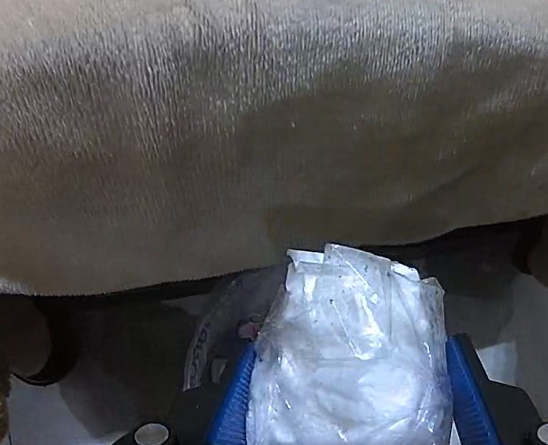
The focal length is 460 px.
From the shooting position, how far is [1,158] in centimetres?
12.6

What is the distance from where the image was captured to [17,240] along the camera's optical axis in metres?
0.161

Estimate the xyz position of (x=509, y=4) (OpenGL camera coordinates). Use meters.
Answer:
(0.076, 0.076, -0.127)

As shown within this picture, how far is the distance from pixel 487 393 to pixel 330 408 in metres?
0.033

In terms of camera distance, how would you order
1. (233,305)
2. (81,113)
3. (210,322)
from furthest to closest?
1. (233,305)
2. (210,322)
3. (81,113)

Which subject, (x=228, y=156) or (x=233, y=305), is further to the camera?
(x=233, y=305)

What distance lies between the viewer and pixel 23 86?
0.112 metres

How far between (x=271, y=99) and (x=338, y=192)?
60 millimetres

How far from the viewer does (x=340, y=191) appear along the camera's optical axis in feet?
0.598

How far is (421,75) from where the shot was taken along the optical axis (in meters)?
0.136

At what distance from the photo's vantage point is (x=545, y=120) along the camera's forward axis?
0.165m

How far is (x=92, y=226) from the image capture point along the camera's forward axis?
168 mm

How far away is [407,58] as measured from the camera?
13.1 centimetres

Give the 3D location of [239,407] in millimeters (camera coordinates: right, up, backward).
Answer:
(-9, -41, -96)

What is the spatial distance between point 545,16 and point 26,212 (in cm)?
19.8

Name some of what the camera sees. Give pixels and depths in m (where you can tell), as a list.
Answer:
- crumpled clear plastic bag [347, 380]
- cream bed cover [280, 3]: 0.117 m

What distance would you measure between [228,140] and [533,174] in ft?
0.501

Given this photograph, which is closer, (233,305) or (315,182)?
(315,182)
